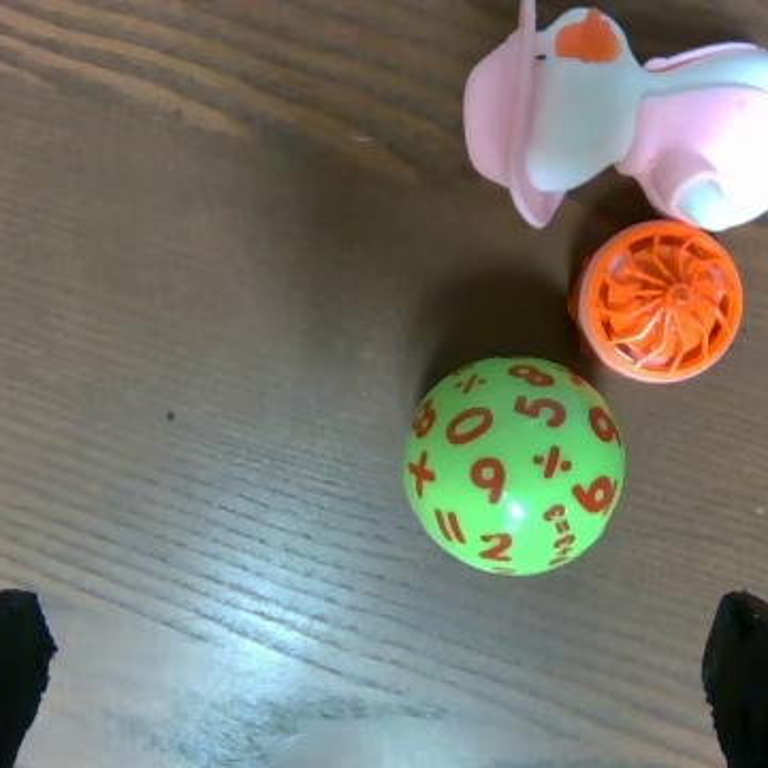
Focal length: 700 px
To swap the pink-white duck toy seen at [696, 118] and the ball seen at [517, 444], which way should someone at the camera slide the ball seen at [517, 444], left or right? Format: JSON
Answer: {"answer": "right"}
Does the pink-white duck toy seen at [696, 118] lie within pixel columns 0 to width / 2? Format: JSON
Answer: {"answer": "no"}
